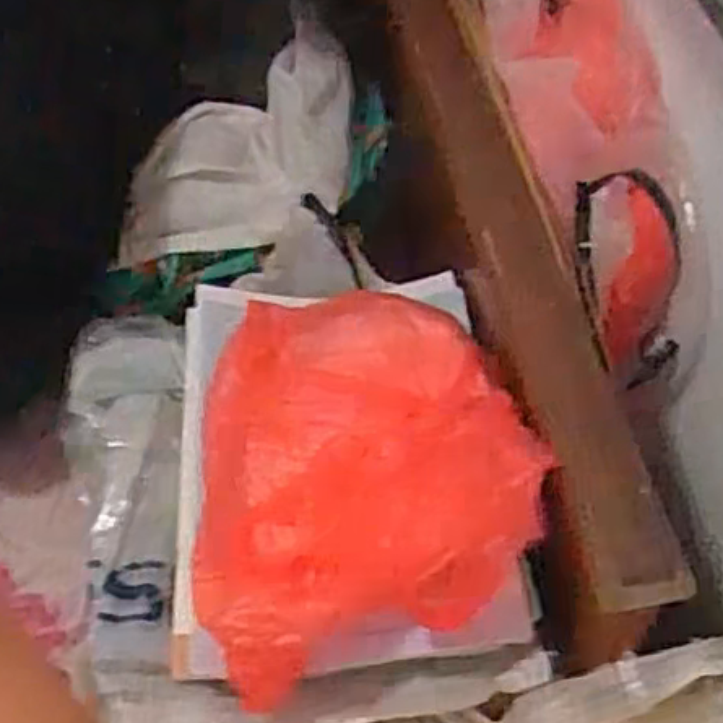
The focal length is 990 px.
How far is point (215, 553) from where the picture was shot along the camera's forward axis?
24.27 inches

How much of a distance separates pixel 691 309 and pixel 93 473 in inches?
18.52

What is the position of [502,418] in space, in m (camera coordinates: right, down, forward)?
(0.082, 0.033, 0.576)

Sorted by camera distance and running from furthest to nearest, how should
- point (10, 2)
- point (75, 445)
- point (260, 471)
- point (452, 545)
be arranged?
1. point (10, 2)
2. point (75, 445)
3. point (260, 471)
4. point (452, 545)

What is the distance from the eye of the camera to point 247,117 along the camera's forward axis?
2.892 ft

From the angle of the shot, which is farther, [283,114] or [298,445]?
[283,114]

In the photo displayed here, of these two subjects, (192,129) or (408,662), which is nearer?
(408,662)

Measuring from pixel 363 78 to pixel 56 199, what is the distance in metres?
0.468

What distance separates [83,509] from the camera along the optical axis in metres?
0.680

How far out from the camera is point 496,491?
1.848ft

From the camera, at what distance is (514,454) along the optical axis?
0.562 m

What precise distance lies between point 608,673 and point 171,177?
54.3cm

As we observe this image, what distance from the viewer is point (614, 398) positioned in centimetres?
82.0

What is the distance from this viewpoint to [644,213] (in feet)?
2.447

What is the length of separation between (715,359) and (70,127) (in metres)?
0.743

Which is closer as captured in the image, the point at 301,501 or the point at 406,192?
the point at 301,501

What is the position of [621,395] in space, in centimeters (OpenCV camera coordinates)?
(21.5, 2.8, 82.2)

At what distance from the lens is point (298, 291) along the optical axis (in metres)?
0.829

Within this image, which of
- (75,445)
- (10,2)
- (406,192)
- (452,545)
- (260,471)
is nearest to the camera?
(452,545)

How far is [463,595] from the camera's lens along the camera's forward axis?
0.579 metres

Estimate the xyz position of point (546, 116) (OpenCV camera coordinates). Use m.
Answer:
(0.142, -0.188, 0.763)

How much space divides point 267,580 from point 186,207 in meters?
0.393

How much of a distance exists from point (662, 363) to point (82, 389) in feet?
1.500
